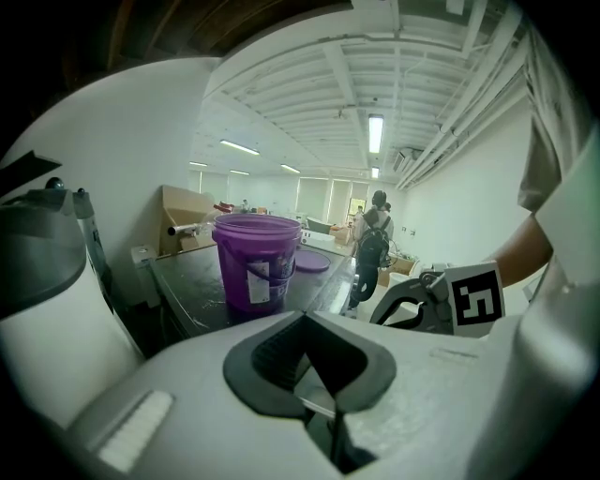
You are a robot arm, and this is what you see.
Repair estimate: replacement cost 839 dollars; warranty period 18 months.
**Of the spot at (x=250, y=182) and the spot at (x=307, y=232), which has the smaller depth? Tell me briefly.**
The spot at (x=307, y=232) is closer.

**Compare the bucket at pixel (x=255, y=262) with the spot at (x=310, y=203): which one is closer to the camera? Tell me briefly.**
The bucket at pixel (x=255, y=262), by the look of it.

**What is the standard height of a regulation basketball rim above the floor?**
A regulation basketball rim stands 10 feet, or approximately 3.05 metres, above the floor.

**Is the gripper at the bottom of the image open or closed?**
It is open

**Give an estimate of the distance between the bucket at pixel (x=255, y=262) and the spot at (x=318, y=271). Round it. Tell me briefly.**
Around 0.3m, point to point.

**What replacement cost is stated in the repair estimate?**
The stated replacement cost is 839 dollars.

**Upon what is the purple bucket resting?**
On a dark table

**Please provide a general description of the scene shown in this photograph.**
The photograph shows a white-walled indoor workspace with exposed ceiling beams and pipes, viewed through a wide-angle lens. A purple bucket stands on a dark table near a cardboard box, and a person wearing a backpack is visible further back. Parts of robotic equipment, including a black-and-white square marker, appear in the foreground.

**Can you tell me which is farther away, the spot at (x=318, y=271) or the spot at (x=335, y=212)? Tell me briefly.**
The farther one is the spot at (x=335, y=212).

